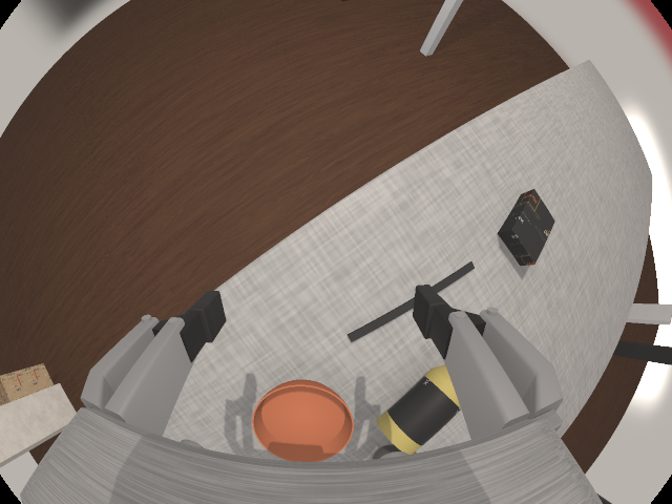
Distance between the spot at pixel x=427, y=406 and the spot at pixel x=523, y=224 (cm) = 22.8
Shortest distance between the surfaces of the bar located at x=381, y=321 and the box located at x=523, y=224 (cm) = 5.6
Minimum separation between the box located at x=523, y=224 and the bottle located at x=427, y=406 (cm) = 13.9
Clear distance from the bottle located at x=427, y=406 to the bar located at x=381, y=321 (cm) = 6.6
